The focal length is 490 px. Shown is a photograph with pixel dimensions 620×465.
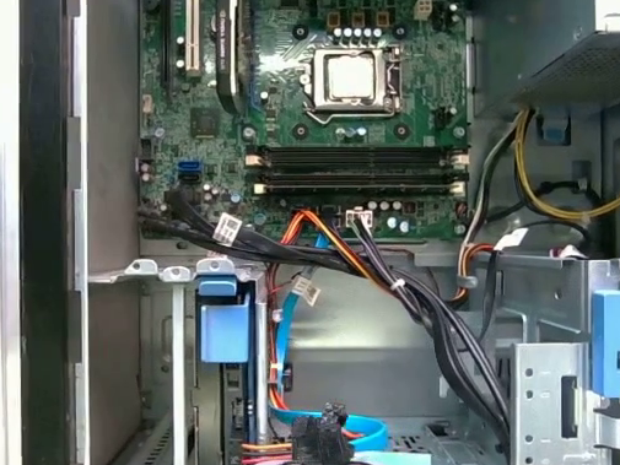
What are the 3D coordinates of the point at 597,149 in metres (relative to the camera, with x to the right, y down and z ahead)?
(0.224, -0.065, 0.388)

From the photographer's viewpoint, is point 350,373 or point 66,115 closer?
point 66,115

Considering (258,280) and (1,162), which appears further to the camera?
(1,162)

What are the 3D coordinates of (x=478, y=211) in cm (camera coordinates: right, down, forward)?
(12.4, -1.5, 36.5)

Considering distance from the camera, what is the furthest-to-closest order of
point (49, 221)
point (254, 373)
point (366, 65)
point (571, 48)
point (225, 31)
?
point (366, 65) → point (225, 31) → point (571, 48) → point (254, 373) → point (49, 221)

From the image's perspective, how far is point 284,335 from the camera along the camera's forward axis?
32.1cm

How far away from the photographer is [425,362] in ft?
1.264

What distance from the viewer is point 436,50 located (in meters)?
0.374

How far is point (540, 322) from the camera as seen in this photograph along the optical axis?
0.870 feet

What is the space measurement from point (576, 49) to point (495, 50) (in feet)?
0.329

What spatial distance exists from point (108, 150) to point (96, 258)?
7.3cm

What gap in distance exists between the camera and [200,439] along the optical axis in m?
0.224

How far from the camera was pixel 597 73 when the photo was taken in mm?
288

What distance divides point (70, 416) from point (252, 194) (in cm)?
20.2

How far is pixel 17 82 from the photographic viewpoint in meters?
0.203

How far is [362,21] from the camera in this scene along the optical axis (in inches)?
14.33

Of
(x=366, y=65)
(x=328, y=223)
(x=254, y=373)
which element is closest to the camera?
(x=254, y=373)

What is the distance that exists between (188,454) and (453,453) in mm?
197

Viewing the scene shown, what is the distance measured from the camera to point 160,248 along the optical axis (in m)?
0.368

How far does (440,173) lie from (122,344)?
25.8 centimetres

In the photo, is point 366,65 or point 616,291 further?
point 366,65

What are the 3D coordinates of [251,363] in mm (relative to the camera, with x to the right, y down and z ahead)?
(-28, 63, 229)

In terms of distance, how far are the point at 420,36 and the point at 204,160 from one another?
188 millimetres
